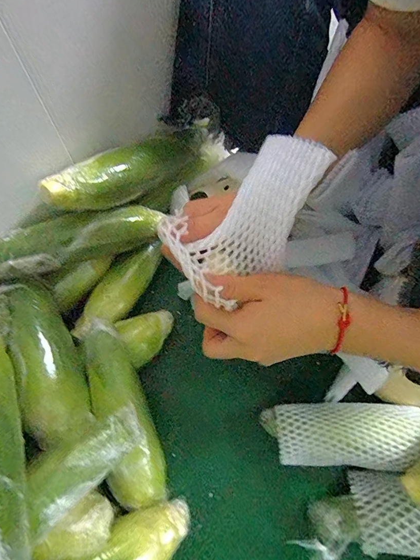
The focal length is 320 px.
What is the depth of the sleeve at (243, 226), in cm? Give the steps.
Edge pixels: (190, 285), (335, 155)
Actual span ~ 14.8 cm
Span in pixels = sqrt((335 - 190)**2 + (285 - 155)**2) = 195 px
Depth = focal length * actual span / span in pixels = 320 * 14.8 / 195 = 24.3 cm
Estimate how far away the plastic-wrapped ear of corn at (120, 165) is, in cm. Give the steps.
Edge pixels: (43, 195), (202, 142)
Actual span ~ 20.8 cm
Span in pixels = sqrt((202 - 43)**2 + (195 - 142)**2) = 168 px
Depth = focal length * actual span / span in pixels = 320 * 20.8 / 168 = 39.6 cm
